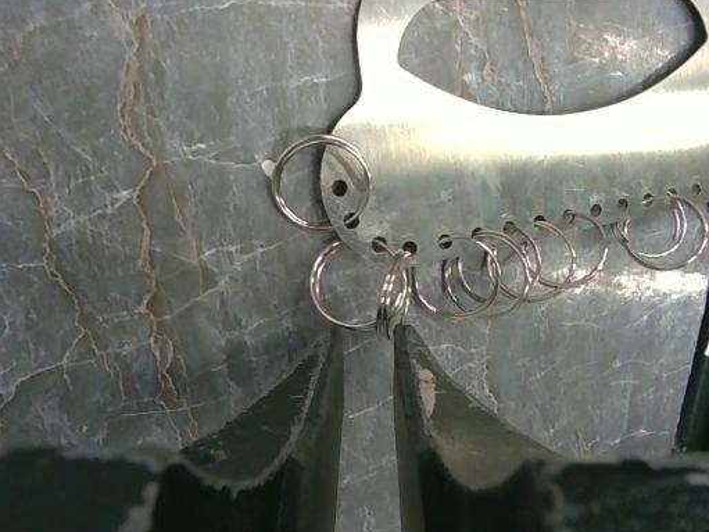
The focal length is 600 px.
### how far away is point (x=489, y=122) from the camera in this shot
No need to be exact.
Around 16 cm.

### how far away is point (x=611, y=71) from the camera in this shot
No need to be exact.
Around 17 cm.

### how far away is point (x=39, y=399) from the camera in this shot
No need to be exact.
Around 13 cm.

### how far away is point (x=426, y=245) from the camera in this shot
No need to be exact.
Around 16 cm.

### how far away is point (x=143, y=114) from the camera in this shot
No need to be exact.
Around 13 cm.

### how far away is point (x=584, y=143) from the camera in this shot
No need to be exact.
Around 17 cm.

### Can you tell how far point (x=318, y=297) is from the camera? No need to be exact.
Around 15 cm.

